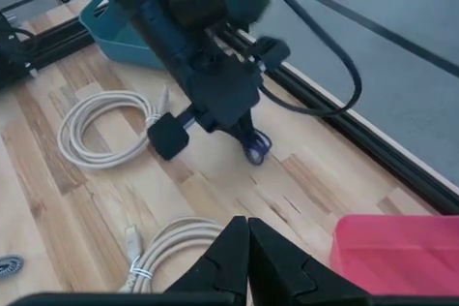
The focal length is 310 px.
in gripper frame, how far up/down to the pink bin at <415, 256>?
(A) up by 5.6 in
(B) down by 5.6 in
B

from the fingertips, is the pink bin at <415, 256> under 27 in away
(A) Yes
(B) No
A

